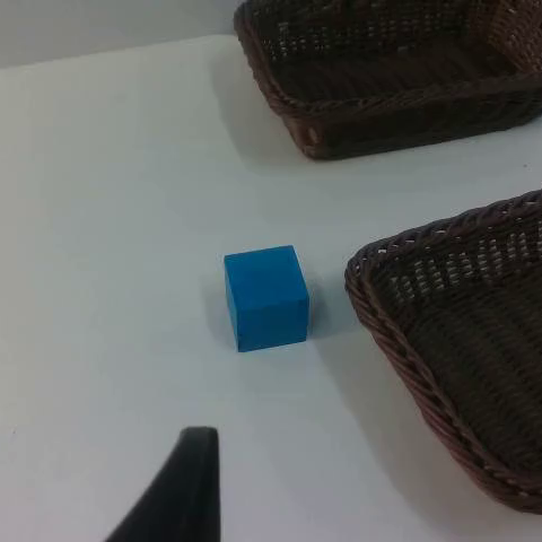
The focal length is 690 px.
Q1. Width of the blue cube please.
A1. 5.2 centimeters

